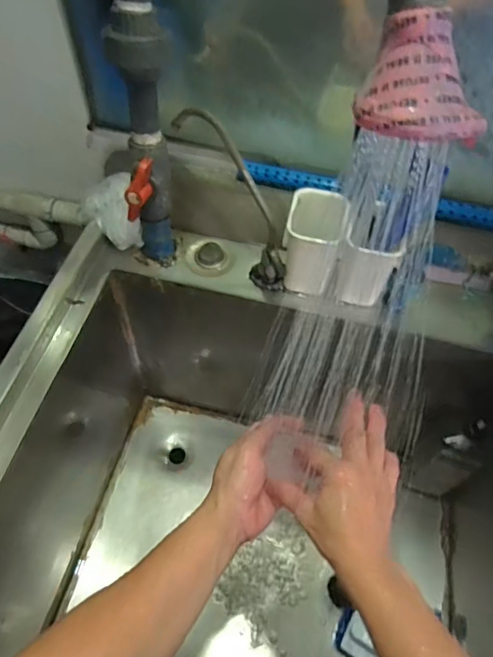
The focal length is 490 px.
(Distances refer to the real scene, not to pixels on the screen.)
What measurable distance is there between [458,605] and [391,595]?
541 mm

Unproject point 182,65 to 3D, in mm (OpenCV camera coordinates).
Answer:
(-84, -346, 650)

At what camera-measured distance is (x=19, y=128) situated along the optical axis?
1.074 meters

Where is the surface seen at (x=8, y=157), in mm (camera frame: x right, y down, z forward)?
(-532, -382, 1108)

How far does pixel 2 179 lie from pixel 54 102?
21.7cm

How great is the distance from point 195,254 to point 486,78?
1.351ft

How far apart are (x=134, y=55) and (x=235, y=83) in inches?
6.54

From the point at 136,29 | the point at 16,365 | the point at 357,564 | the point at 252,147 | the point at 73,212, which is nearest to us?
the point at 357,564

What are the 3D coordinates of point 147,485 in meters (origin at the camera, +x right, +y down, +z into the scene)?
(-0.183, 0.290, 0.912)

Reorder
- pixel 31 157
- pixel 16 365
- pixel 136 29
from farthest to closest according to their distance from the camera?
pixel 31 157 > pixel 16 365 > pixel 136 29

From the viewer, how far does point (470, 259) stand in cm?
58.5

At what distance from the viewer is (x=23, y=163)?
1.129 metres

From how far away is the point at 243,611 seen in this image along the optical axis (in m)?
0.799

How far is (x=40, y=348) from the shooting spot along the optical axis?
59.3 cm

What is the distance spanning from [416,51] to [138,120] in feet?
1.317

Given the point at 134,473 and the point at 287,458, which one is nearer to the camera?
the point at 287,458

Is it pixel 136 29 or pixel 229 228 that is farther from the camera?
pixel 229 228

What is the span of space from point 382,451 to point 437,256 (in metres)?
0.256

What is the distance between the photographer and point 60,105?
3.540 ft

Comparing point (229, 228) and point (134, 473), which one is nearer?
point (229, 228)

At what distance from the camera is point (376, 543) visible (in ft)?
1.345

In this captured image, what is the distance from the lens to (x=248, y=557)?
837 mm

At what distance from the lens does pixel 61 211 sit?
34.22 inches
